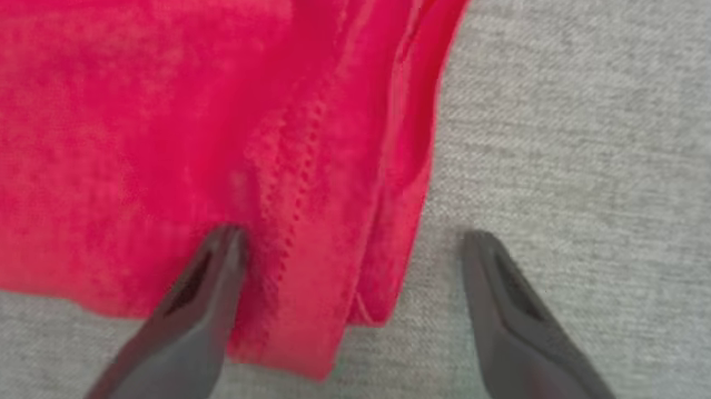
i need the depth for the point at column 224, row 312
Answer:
0.085m
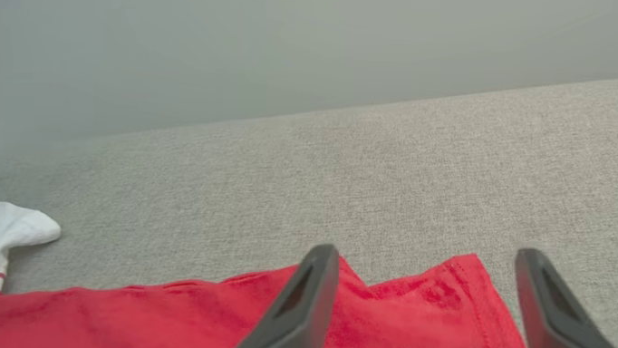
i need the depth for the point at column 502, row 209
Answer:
0.240m
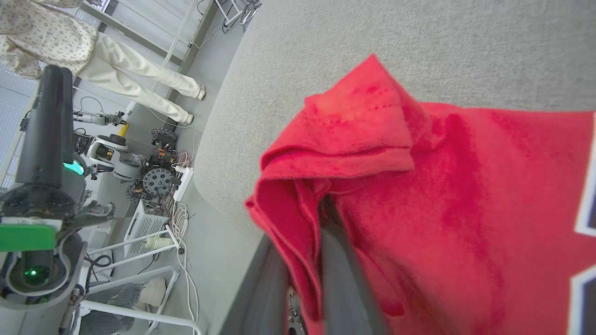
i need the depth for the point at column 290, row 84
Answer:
0.307m
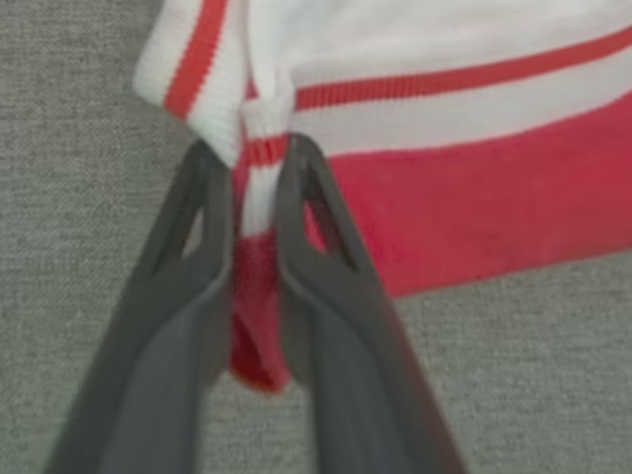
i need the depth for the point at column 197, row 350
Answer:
0.075m
